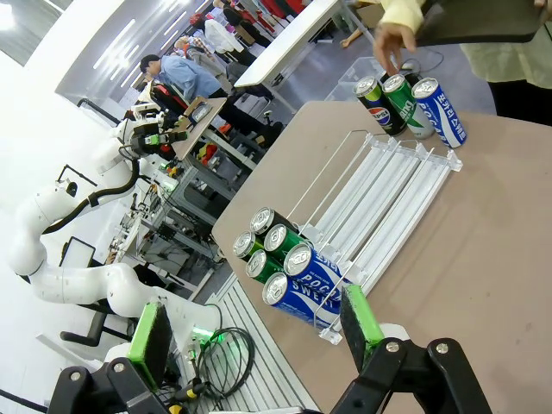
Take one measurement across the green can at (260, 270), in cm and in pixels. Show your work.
Actual size ≈ 4.4 cm
Endpoints: (254, 278), (271, 258)
Size in the image = sqrt((271 - 254)^2 + (278 - 258)^2) = 26 px
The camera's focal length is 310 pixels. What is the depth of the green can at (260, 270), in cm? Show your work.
Distance = focal length * actual size / size in the image = 310 * 4.4 / 26 = 52.5 cm
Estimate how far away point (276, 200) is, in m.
0.882
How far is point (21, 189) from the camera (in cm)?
269.3
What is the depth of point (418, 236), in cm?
47.8
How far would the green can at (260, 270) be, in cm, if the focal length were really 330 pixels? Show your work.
Distance = focal length * actual size / size in the image = 330 * 4.4 / 26 = 55.8 cm
